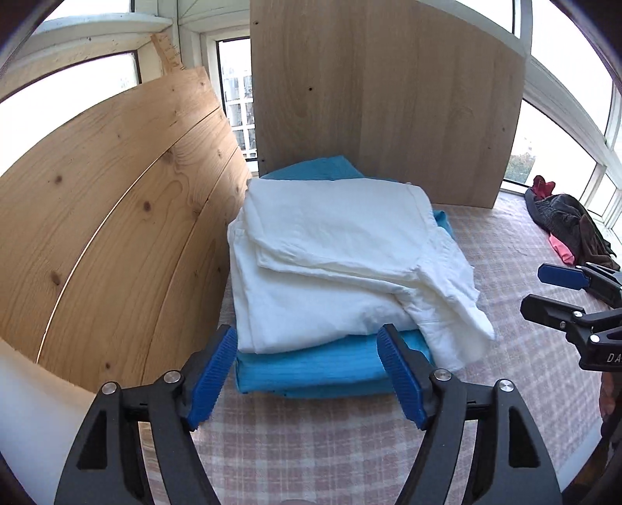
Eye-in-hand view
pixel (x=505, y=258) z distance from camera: 344 mm
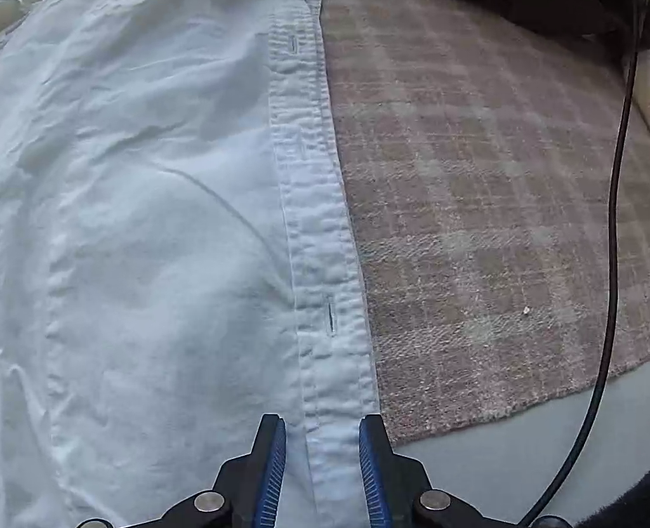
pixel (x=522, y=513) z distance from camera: 114 mm
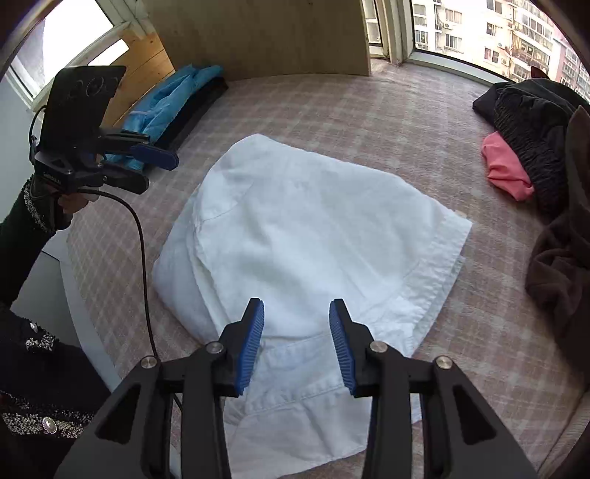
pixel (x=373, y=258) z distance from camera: 140 mm
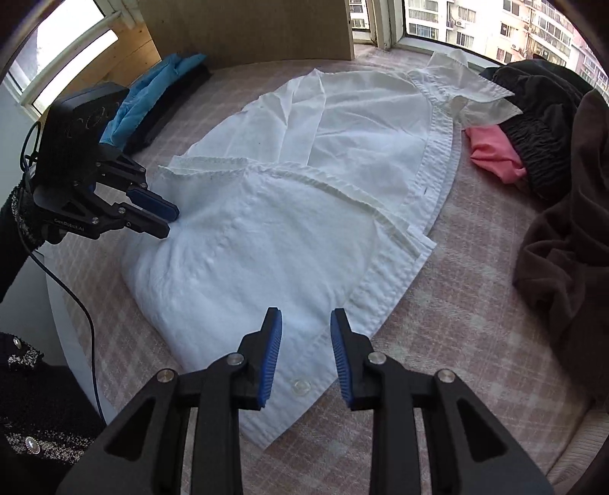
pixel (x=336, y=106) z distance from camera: 202 mm
